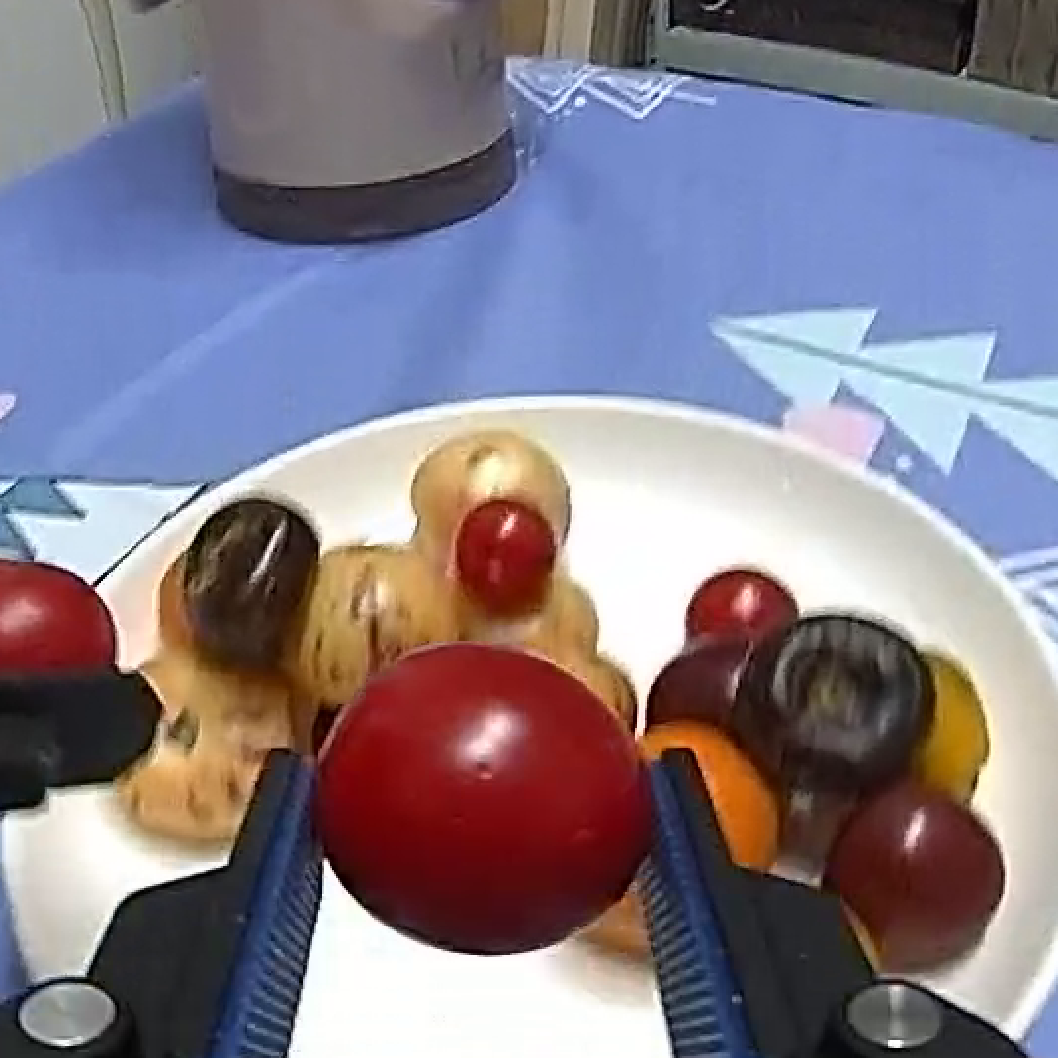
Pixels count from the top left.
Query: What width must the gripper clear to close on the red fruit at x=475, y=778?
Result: 3.1 cm
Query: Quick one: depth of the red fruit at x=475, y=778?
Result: 10.7 cm
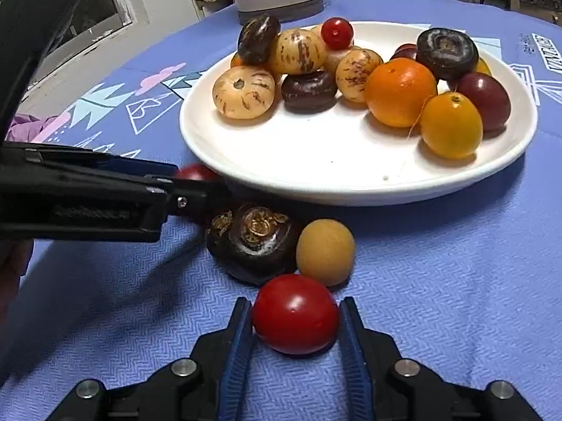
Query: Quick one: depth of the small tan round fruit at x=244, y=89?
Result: 21.1 cm
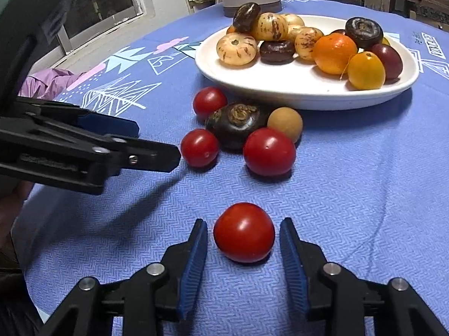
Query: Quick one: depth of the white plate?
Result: 21.4 cm
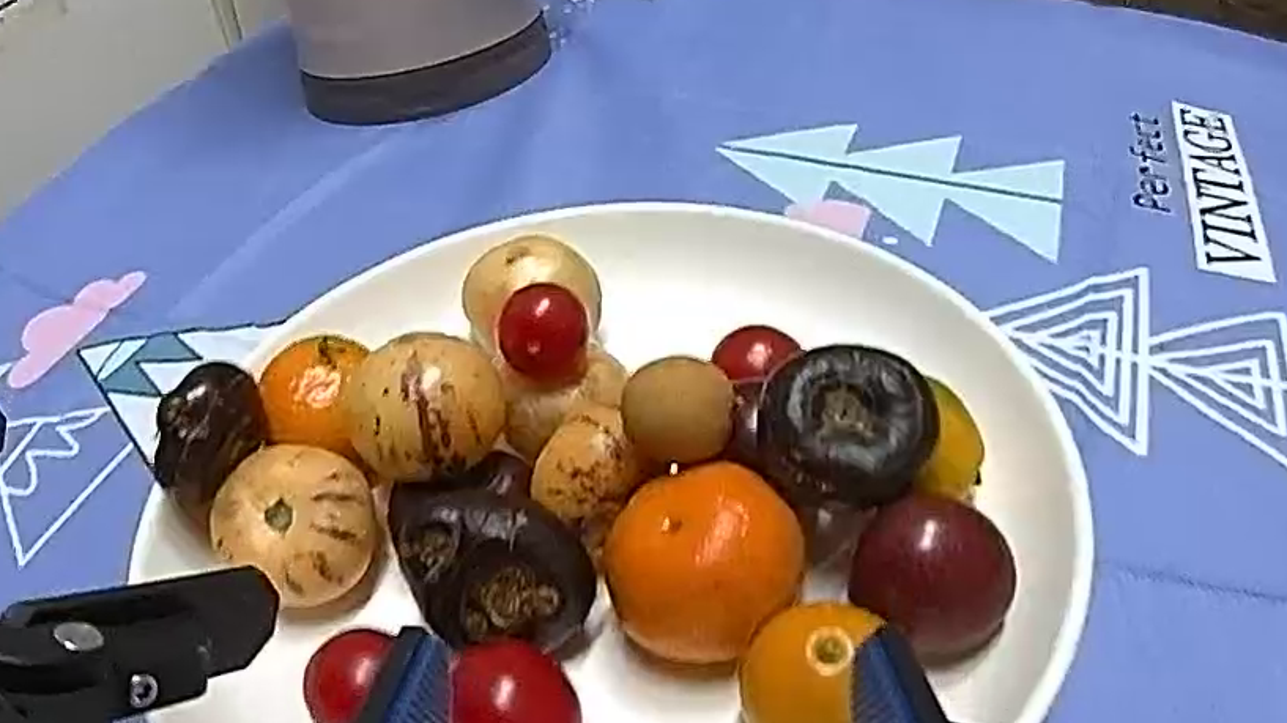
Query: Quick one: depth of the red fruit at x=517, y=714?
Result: 19.9 cm
